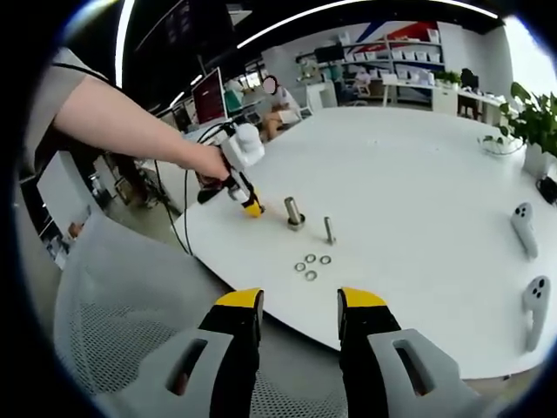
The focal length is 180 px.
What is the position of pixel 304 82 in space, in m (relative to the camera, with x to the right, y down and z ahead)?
(0.309, -3.360, 4.042)

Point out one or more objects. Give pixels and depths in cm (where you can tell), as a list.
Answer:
- potted plant [533,122]
- thinner bolt [330,230]: 29.6 cm

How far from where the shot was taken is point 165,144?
0.748 ft

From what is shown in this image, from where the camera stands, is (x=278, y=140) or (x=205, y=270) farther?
(x=278, y=140)

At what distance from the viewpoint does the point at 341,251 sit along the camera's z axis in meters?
0.298

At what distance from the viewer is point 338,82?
11.489 feet

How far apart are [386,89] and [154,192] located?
4846 mm

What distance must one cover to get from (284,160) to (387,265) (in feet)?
1.606

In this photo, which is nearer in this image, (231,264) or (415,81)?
(231,264)

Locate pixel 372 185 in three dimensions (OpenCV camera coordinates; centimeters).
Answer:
(18.8, -5.7, 40.2)

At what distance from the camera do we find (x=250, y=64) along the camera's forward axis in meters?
4.222

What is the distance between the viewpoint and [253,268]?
1.051 ft

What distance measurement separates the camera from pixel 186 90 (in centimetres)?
379.3

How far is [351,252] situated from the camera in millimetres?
290

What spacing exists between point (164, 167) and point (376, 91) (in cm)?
486.9

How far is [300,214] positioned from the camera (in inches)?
14.73

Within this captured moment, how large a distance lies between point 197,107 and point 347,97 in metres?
4.086

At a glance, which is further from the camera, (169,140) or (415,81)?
(415,81)
